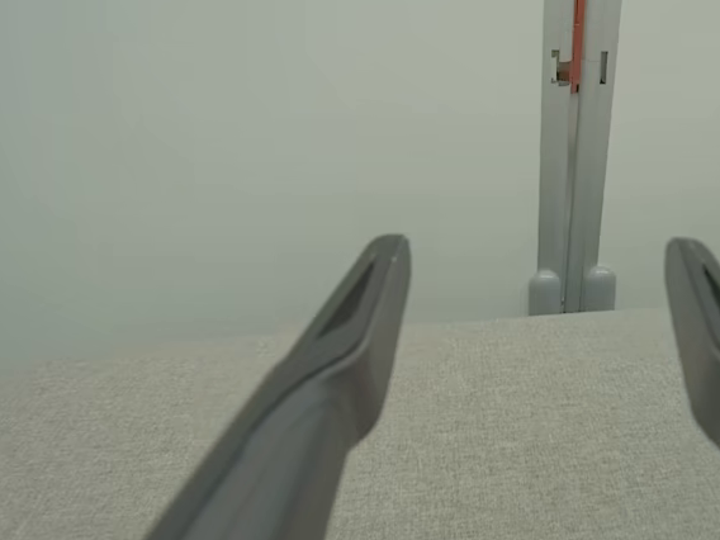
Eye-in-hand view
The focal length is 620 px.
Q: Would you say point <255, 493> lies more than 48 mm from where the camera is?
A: yes
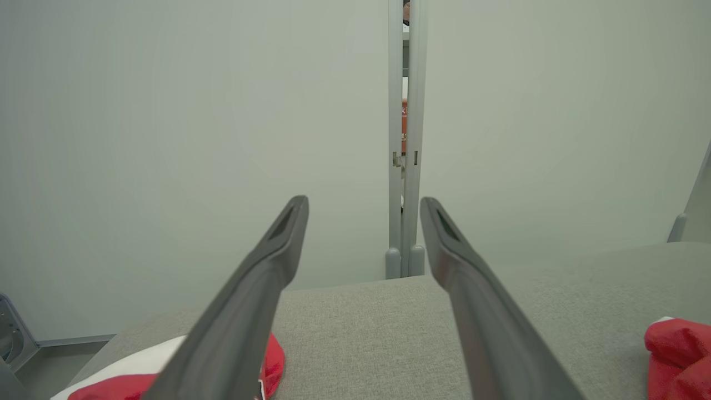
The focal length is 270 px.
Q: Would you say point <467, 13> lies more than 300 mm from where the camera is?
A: yes
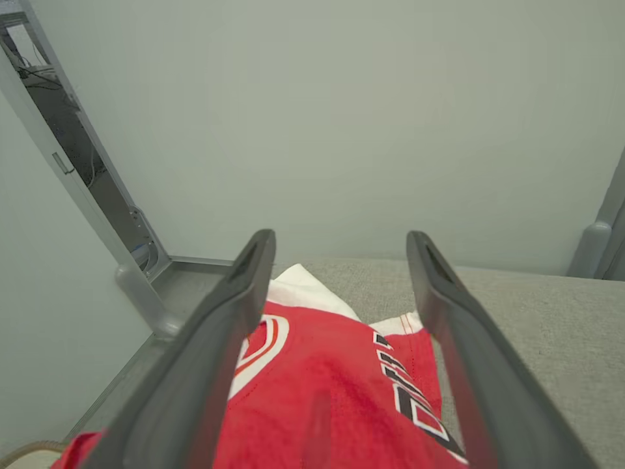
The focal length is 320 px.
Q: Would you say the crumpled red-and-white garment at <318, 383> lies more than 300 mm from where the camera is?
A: no
